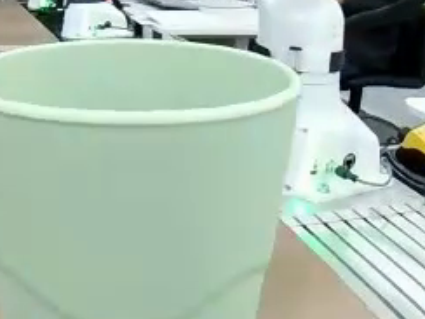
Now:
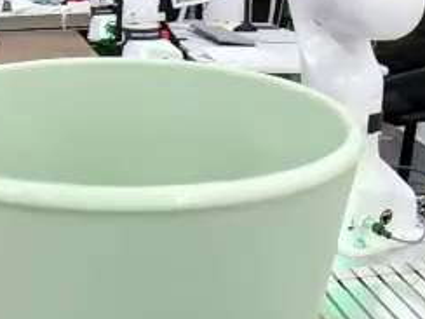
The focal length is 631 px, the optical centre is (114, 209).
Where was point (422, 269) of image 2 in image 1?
[389, 214]
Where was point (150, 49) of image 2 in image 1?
[93, 12]
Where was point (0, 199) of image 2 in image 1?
moved
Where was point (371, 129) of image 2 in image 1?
[333, 68]
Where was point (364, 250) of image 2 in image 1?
[328, 195]
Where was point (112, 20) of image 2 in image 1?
out of view
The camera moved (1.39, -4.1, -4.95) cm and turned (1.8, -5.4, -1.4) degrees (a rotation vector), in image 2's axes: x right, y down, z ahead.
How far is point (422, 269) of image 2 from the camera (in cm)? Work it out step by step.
Same point in image 1: (389, 214)
Lens distortion: too large to triangulate
Depth by eye ~ 78.1 cm
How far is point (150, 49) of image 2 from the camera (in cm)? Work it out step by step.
Same point in image 1: (93, 12)
Lens distortion: too large to triangulate
Depth by eye ~ 181.4 cm
